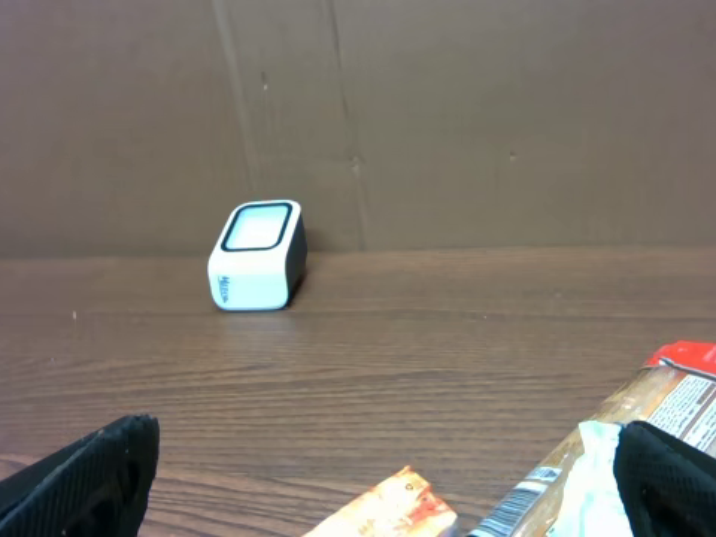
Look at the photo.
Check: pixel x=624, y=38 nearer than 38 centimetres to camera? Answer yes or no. no
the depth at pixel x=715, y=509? 6.5 centimetres
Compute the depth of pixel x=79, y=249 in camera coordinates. 81.0 centimetres
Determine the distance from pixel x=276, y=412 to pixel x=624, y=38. 50.3 centimetres
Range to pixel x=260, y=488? 32.3 centimetres
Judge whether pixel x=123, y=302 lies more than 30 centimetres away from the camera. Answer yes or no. yes
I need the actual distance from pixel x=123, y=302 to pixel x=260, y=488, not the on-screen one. 38.6 centimetres
